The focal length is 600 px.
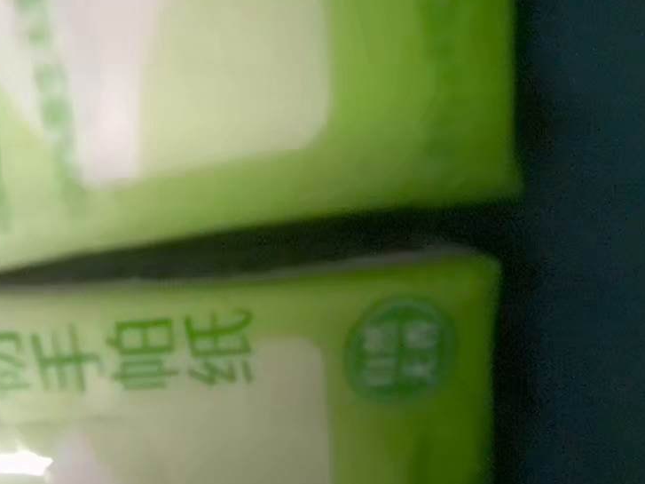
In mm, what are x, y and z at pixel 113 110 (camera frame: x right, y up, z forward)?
(-19, 11, 53)

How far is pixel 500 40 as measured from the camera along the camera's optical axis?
5.9 cm

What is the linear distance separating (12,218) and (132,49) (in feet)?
0.060

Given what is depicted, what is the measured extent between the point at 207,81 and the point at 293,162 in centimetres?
1.0

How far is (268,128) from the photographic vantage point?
0.183ft

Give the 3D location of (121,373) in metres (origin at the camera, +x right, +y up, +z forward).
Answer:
(-0.020, -0.012, 0.057)

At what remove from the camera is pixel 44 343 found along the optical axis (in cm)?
5.5

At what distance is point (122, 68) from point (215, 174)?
0.012 meters

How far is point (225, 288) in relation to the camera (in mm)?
57

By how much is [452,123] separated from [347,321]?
0.019 m

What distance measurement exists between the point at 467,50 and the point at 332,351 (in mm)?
28

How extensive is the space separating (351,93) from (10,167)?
0.032m

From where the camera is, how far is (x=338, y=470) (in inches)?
2.46

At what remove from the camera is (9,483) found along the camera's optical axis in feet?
0.186

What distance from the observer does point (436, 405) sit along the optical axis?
0.063m

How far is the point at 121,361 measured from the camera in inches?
2.22

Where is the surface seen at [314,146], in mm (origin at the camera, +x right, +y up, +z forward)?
(-1, 8, 57)

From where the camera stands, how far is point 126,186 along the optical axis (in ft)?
0.179
